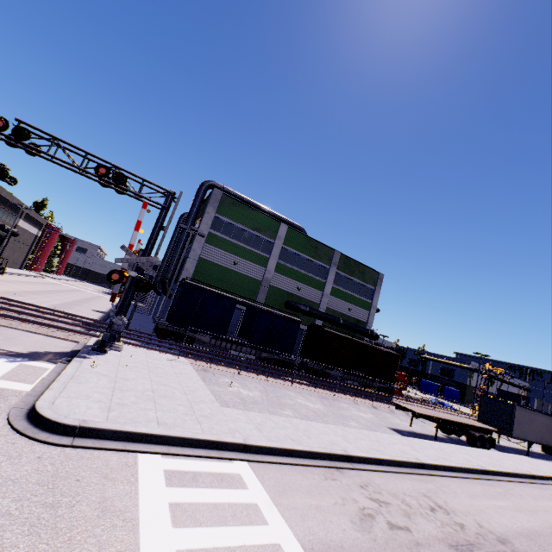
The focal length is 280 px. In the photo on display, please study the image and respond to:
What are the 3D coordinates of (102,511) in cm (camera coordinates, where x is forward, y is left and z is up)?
(444, 280, -380)

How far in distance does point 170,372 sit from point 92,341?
4.84 m

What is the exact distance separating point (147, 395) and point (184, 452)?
3210mm

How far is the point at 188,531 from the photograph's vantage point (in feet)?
15.0

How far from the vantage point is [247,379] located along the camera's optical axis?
17859mm

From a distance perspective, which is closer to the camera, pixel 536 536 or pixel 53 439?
pixel 53 439

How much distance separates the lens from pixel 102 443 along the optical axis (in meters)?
6.14

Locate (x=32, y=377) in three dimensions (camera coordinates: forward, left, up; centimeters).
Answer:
(856, 756, -314)

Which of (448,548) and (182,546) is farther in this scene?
(448,548)

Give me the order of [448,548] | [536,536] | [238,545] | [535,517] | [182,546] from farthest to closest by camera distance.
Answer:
[535,517] → [536,536] → [448,548] → [238,545] → [182,546]

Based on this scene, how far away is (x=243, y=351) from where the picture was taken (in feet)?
76.4

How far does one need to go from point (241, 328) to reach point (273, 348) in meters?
3.81

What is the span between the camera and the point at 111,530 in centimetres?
417

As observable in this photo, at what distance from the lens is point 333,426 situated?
493 inches

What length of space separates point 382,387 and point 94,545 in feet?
103

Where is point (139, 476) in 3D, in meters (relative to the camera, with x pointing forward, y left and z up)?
(5.55, 2.75, -4.03)

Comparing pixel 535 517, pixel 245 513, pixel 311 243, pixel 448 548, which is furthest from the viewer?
pixel 311 243

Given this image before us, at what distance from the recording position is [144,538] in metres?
4.20

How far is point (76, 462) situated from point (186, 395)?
5.23 meters

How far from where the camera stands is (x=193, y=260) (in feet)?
86.5

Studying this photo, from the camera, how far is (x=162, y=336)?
20.7 meters

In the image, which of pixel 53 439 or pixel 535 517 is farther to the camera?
pixel 535 517

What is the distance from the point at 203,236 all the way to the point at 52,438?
21784 millimetres
